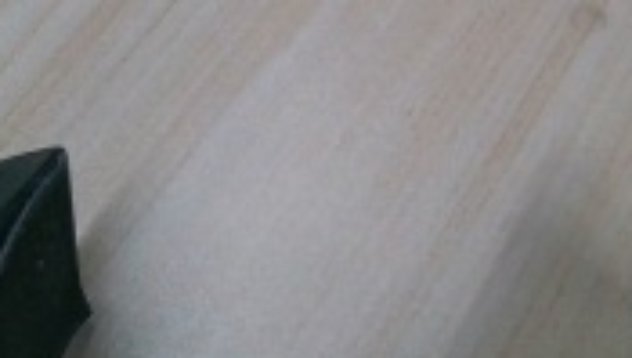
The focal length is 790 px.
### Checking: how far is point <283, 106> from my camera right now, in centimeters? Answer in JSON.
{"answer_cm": 12}

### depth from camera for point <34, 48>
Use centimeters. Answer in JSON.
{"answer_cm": 12}

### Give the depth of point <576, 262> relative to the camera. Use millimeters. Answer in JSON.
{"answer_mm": 110}

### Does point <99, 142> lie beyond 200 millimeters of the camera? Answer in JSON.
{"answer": false}

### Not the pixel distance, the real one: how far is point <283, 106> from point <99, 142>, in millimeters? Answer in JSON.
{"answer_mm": 28}

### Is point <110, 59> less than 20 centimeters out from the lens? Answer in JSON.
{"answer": true}

